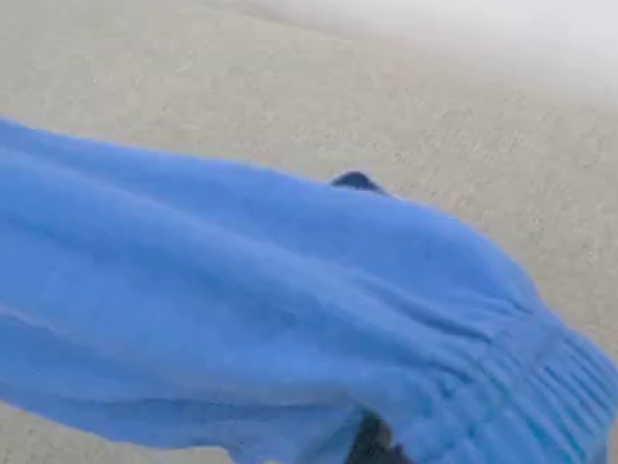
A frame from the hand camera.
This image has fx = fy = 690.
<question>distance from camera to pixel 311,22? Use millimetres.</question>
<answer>Measured from the camera, pixel 311,22 is 688 millimeters away.</answer>
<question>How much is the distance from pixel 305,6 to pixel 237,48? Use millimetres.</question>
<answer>Pixel 305,6 and pixel 237,48 sit about 163 millimeters from each other.</answer>
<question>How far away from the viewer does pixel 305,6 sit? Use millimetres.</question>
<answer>The distance from the camera to pixel 305,6 is 673 millimeters.</answer>
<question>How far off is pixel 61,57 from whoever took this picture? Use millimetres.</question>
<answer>The z-distance from the camera to pixel 61,57 is 569 millimeters.</answer>
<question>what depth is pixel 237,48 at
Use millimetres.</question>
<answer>From where the picture was taken, pixel 237,48 is about 538 millimeters away.</answer>
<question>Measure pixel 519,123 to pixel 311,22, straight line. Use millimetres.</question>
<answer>As the crow flies, pixel 519,123 to pixel 311,22 is 315 millimeters.</answer>
